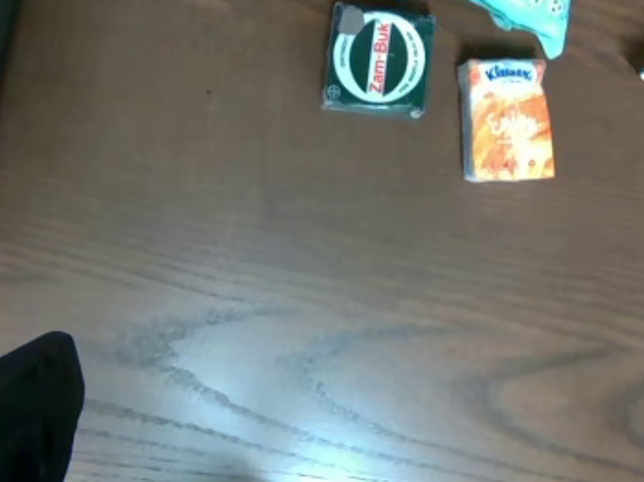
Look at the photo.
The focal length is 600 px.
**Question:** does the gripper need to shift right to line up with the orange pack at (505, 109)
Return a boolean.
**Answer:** True

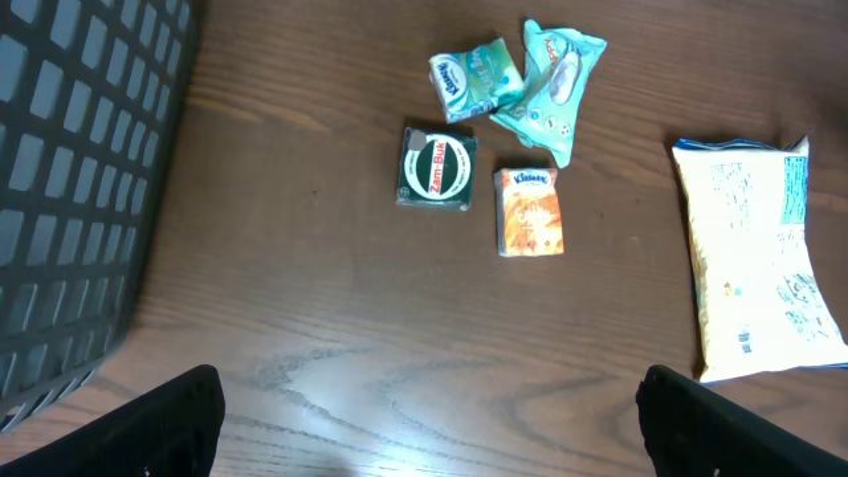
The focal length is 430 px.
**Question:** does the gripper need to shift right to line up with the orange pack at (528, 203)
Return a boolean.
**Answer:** True

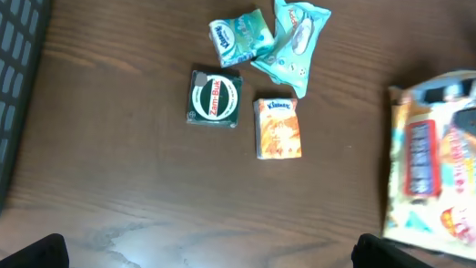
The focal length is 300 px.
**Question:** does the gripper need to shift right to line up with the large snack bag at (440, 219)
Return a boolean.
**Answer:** True

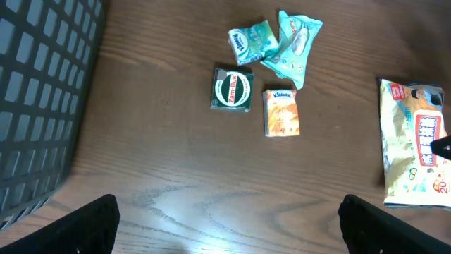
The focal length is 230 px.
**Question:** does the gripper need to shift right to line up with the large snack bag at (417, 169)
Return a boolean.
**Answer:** True

